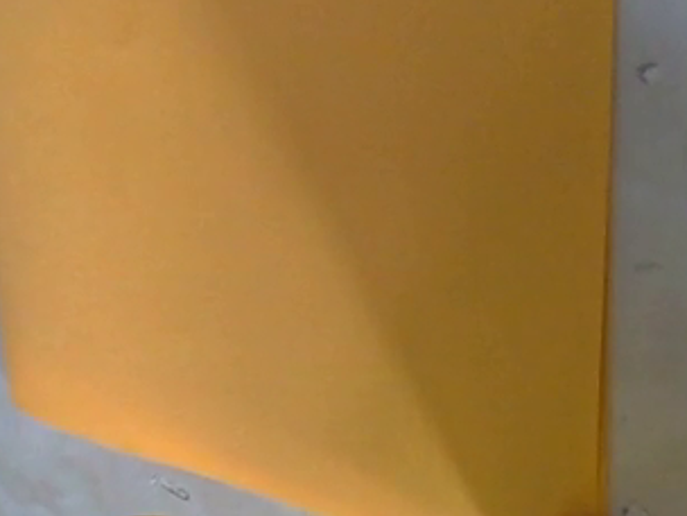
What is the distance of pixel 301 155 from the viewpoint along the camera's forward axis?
0.098 meters

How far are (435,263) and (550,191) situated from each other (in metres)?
0.015

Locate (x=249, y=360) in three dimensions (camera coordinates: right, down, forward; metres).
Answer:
(-0.012, 0.013, 0.112)

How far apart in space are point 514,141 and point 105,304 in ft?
0.224

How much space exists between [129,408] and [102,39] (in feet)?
0.172

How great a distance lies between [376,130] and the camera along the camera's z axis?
0.092 m

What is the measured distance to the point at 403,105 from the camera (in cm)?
8.9

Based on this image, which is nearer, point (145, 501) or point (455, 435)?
point (455, 435)

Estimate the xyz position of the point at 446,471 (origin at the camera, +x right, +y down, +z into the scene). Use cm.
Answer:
(1.1, 2.3, 9.9)

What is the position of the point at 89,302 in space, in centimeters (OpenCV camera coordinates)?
(-3.6, 0.6, 12.8)

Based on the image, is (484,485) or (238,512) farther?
(238,512)

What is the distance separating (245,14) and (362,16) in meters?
0.016

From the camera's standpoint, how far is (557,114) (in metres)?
0.080

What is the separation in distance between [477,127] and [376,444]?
0.040 m

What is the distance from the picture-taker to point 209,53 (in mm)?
102

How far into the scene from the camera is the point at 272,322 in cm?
10.8

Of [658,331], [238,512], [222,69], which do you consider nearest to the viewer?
[658,331]

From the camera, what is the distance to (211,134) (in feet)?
0.345

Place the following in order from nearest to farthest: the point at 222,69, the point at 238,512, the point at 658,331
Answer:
the point at 658,331 → the point at 222,69 → the point at 238,512

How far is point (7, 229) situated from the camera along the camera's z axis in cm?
13.6

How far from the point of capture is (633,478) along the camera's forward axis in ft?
0.282

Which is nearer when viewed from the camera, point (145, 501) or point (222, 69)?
point (222, 69)

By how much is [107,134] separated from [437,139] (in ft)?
0.162
